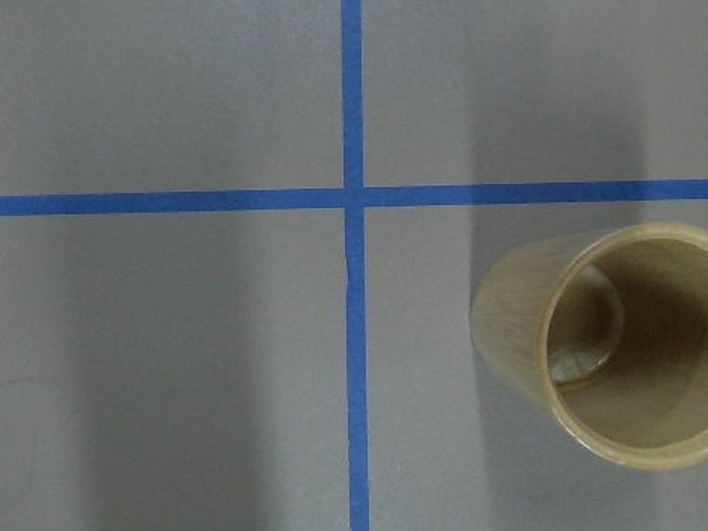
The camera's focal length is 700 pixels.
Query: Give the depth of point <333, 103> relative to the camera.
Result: 35.1 centimetres.
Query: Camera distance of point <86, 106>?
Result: 35.1 centimetres.
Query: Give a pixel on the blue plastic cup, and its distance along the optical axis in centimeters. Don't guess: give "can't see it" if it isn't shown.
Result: can't see it
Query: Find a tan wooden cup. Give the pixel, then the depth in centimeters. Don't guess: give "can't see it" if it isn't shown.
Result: <651, 344>, 31.6 centimetres
